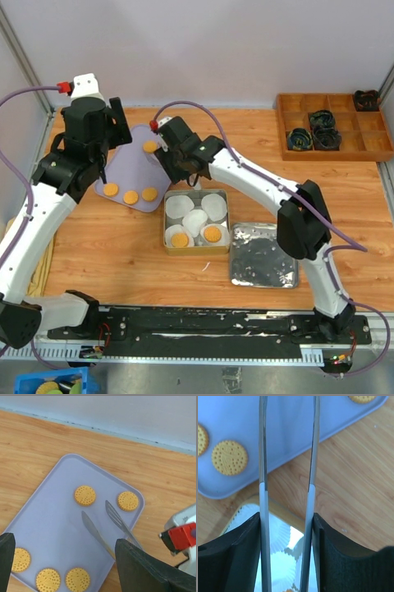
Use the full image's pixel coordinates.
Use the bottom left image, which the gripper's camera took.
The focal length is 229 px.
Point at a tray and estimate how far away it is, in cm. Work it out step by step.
Pixel: (54, 526)
Opposite edges: (34, 590), (104, 470)
Span in the image = √((104 − 34)² + (590 − 470)²) = 139 px
Real span ≈ 30.8 cm
Distance from the camera = focal length × real span ÷ span in the image = 229 × 30.8 ÷ 139 = 50.7 cm
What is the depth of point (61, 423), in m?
0.585
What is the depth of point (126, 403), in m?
0.520
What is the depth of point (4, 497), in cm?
50.0
